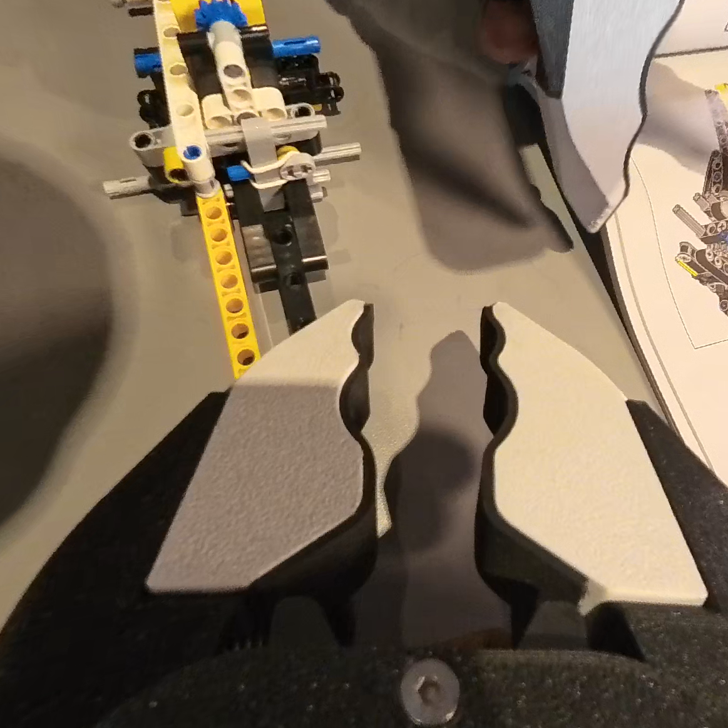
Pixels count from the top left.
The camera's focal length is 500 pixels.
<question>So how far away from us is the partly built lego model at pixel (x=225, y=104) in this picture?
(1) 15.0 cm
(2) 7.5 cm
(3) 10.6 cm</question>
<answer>1</answer>
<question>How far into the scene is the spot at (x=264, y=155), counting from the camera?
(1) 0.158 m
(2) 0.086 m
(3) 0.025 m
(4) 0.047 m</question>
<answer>1</answer>
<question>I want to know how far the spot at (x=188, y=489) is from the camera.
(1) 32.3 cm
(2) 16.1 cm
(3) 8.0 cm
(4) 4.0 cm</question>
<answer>3</answer>
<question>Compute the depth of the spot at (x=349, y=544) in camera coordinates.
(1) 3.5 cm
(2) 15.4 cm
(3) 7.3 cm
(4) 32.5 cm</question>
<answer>3</answer>
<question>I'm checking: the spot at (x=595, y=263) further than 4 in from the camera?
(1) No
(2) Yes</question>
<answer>2</answer>
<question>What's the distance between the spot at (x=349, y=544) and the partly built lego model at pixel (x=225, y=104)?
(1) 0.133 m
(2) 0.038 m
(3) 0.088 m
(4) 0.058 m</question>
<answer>1</answer>
